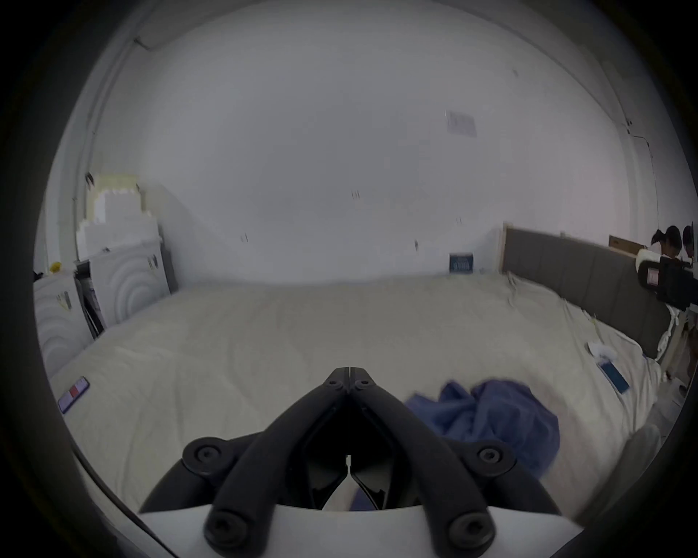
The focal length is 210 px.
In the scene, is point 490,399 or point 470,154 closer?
point 490,399

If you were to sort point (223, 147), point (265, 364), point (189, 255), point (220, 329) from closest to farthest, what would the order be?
1. point (265, 364)
2. point (220, 329)
3. point (223, 147)
4. point (189, 255)

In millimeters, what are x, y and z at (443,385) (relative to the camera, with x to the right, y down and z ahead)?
(195, 221, 363)

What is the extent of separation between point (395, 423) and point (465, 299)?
834 millimetres

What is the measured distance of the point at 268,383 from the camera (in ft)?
1.27

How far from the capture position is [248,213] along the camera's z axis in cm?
103.9

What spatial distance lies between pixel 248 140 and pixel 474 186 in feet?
4.47

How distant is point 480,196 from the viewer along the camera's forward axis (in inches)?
41.15

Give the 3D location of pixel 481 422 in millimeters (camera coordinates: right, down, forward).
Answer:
(203, 221, 225)

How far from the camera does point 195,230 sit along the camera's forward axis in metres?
1.05

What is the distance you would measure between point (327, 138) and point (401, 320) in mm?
983

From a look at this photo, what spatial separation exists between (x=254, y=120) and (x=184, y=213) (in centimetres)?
72.7

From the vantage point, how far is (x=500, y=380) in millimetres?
342

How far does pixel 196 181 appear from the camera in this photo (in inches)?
37.64

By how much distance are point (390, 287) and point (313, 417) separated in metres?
0.91

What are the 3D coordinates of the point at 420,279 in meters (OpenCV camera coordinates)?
(0.367, -0.002, 1.036)

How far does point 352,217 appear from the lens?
1.07 m

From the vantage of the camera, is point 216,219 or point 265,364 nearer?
point 265,364

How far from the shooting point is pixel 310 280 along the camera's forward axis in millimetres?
1163

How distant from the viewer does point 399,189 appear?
1033 millimetres

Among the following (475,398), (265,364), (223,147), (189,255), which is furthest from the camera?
(189,255)

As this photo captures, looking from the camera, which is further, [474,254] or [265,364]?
[474,254]

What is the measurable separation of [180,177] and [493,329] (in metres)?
1.81
